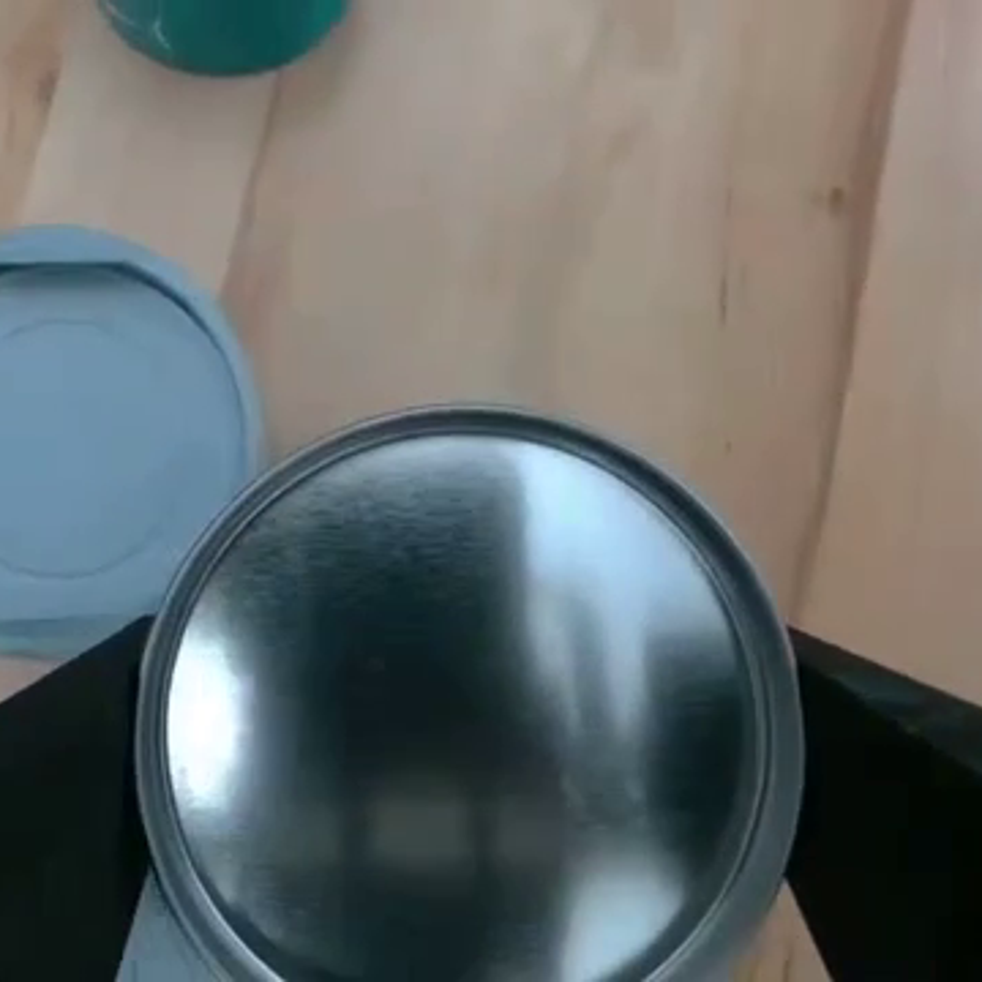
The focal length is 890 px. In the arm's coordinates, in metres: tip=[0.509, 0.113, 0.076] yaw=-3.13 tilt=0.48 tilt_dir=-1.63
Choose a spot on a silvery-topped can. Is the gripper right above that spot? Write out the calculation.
Silvery-topped can: at (465, 694)
Where the gripper would land: (463, 646)
Gap right in the picture ≈ -0.002 m
Gap up in the picture ≈ -0.004 m
Picture right, in the arm's axes = (cos(yaw), sin(yaw)) = (cos(-3.13), sin(-3.13)) = (-1.000, -0.012)
Picture up, in the arm's axes = (-sin(yaw), cos(yaw)) = (0.012, -1.000)
Move = gap right × picture right + gap up × picture up = -0.002 × (-1.000, -0.012) + (-0.004) × (0.012, -1.000) = (0.002, 0.004) m
Goal = tip + move = (0.509, 0.113) + (0.002, 0.004) = (0.511, 0.117) m
Length of the move = √(0.002² + 0.004²) = 0.004 m
Lined up (within 0.02 m)? 0.004 < 0.02, so yes
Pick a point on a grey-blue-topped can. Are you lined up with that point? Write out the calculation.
Grey-blue-topped can: at (45, 435)
Where the gripper would land: (463, 646)
Gap right in the picture ≈ -0.062 m
Gap up in the picture ≈ 0.031 m
Picture right, in the arm's axes = (cos(yaw), sin(yaw)) = (cos(-3.13), sin(-3.13)) = (-1.000, -0.012)
Picture up, in the arm's axes = (-sin(yaw), cos(yaw)) = (0.012, -1.000)
Move = gap right × picture right + gap up × picture up = -0.062 × (-1.000, -0.012) + 0.031 × (0.012, -1.000) = (0.062, -0.030) m
Goal = tip + move = (0.509, 0.113) + (0.062, -0.030) = (0.571, 0.083) m
Length of the move = √(0.062² + (-0.030)²) = 0.069 m
Lined up (within 0.02 m)? 0.069 ≥ 0.02, so no
